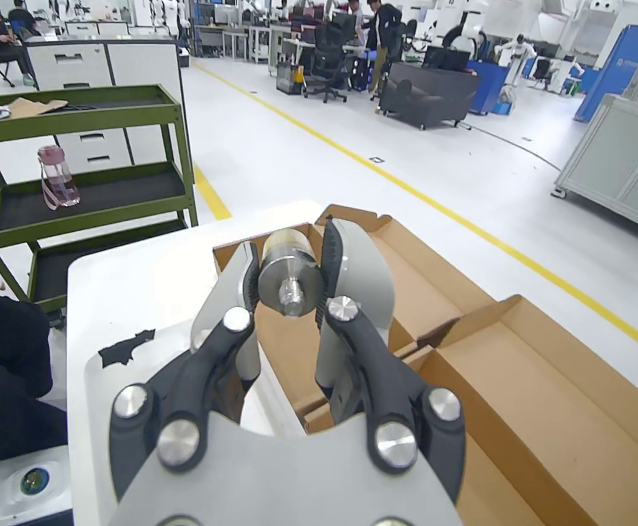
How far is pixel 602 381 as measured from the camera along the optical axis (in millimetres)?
441

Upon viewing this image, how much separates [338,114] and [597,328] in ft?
10.357

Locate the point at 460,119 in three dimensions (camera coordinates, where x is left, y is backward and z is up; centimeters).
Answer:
(-168.6, -337.4, 171.4)

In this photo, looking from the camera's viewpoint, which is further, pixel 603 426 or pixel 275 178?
pixel 275 178

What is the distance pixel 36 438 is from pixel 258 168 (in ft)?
6.451

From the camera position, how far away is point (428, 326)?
478mm

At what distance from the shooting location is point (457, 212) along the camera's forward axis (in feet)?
6.521

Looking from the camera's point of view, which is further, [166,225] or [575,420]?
[166,225]

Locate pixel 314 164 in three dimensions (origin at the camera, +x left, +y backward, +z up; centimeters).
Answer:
(4.6, -229.7, 80.0)

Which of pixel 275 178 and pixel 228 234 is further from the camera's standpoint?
pixel 275 178

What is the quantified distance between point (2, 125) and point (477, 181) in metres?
2.762

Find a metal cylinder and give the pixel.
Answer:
(287, 283)

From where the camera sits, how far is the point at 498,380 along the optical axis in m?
0.411

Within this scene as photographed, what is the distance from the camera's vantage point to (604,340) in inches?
51.53

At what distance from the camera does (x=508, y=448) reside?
1.188 feet

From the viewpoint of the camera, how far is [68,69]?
1150mm

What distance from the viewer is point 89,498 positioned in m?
0.307

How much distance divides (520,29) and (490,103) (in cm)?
224.2
